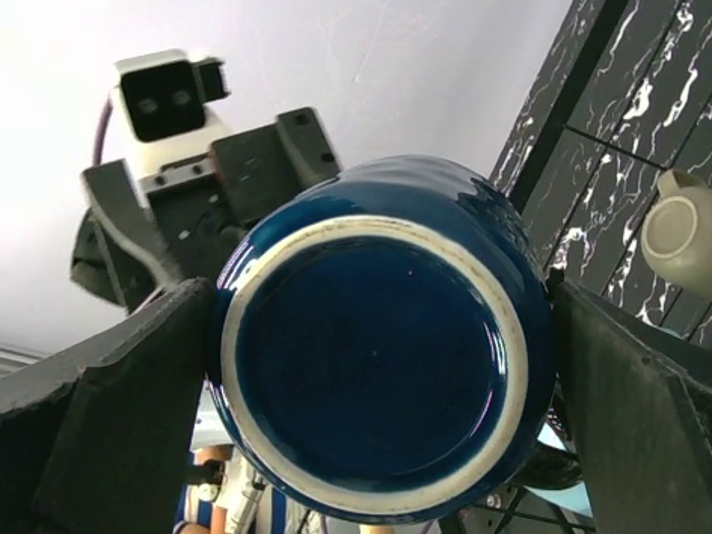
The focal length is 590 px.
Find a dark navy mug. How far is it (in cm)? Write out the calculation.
Location: (382, 365)
Endpoints: (326, 183), (437, 517)
Apparent size = √((437 − 326)² + (517 − 183)²) = 352 px
Actual size ≈ 7.8 cm
Distance = focal length × actual size ÷ apparent size = 590 × 7.8 ÷ 352 = 13.1 cm
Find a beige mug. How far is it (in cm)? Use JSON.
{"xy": [711, 243], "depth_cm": 33.3}
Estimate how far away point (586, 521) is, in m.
0.45
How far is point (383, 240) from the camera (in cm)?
12.0
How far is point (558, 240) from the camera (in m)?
0.60
